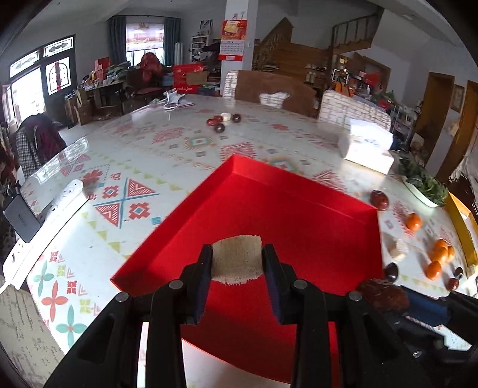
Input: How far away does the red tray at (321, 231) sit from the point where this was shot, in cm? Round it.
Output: 22cm.
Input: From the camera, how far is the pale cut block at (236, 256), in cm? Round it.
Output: 10cm.
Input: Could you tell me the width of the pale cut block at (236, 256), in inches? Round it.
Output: 1in.
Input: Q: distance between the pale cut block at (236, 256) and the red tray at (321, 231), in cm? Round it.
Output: 16cm.
